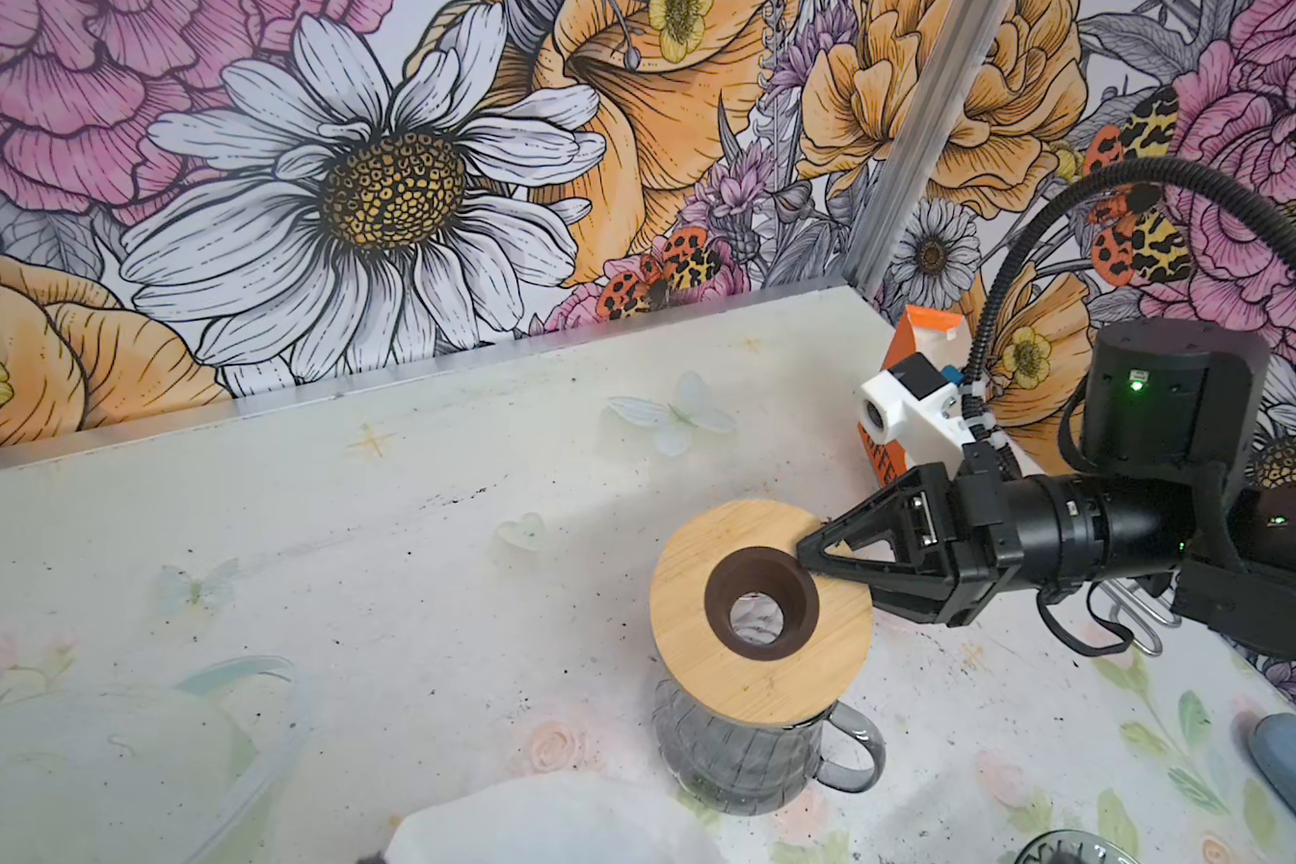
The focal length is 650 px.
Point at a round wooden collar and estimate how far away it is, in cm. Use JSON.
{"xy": [773, 683], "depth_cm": 32.9}
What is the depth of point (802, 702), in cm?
32.7
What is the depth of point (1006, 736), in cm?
47.9
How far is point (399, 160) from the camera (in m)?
0.46
